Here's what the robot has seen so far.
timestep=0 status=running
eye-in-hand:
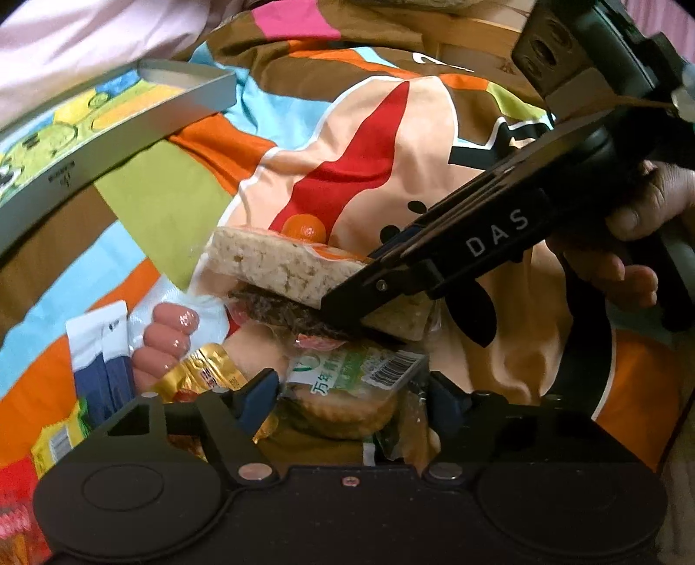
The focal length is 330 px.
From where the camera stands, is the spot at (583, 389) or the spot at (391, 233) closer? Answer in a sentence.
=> For the spot at (583, 389) versus the spot at (391, 233), closer to the camera is the spot at (583, 389).
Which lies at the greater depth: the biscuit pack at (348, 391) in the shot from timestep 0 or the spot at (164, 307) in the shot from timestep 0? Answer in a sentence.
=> Comparing the spot at (164, 307) in the shot from timestep 0 and the biscuit pack at (348, 391) in the shot from timestep 0, the more distant object is the spot at (164, 307) in the shot from timestep 0.
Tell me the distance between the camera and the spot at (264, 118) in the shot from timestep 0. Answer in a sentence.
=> Measured from the camera, the spot at (264, 118) in the shot from timestep 0 is 278 mm away.
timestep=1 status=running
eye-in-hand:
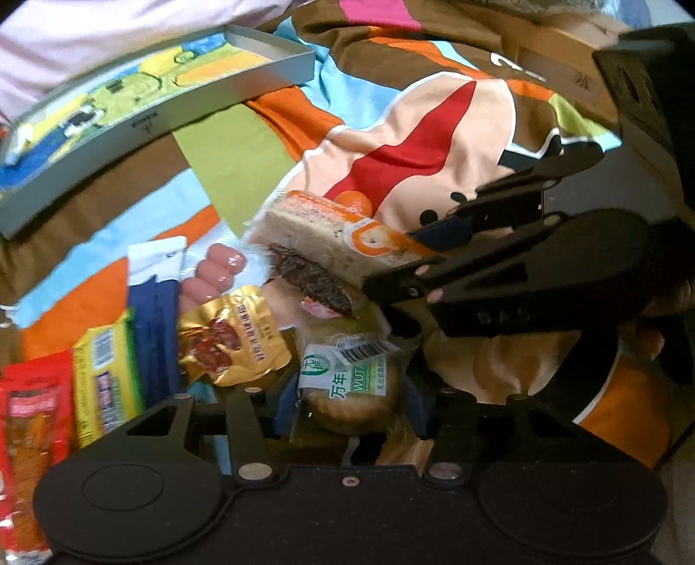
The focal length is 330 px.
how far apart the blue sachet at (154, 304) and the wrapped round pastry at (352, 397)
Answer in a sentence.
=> The estimated distance from the wrapped round pastry at (352, 397) to the blue sachet at (154, 304) is 131 mm.
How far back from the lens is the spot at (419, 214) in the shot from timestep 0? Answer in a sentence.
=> The spot at (419, 214) in the shot from timestep 0 has a depth from the camera of 207 mm.
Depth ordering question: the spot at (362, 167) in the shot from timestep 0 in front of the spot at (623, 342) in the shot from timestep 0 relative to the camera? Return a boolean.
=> false
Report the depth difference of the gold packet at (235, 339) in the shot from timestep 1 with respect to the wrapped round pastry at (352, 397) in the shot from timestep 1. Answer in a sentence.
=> The depth gap between the wrapped round pastry at (352, 397) in the shot from timestep 1 and the farther gold packet at (235, 339) in the shot from timestep 1 is 58 mm.
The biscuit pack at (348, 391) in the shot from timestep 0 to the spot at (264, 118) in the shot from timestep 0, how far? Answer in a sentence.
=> distance from the biscuit pack at (348, 391) in the shot from timestep 0 to the spot at (264, 118) in the shot from timestep 0 is roughly 275 mm
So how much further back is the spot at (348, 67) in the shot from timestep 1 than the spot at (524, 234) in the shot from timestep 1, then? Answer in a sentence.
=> The difference in camera distance, the spot at (348, 67) in the shot from timestep 1 minus the spot at (524, 234) in the shot from timestep 1, is 196 mm.
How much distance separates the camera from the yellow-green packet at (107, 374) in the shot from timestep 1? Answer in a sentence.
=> The yellow-green packet at (107, 374) in the shot from timestep 1 has a depth from the camera of 131 mm.
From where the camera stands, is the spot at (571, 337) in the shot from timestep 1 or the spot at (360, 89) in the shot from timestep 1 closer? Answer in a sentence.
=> Of the spot at (360, 89) in the shot from timestep 1 and the spot at (571, 337) in the shot from timestep 1, the one nearer the lens is the spot at (571, 337) in the shot from timestep 1.
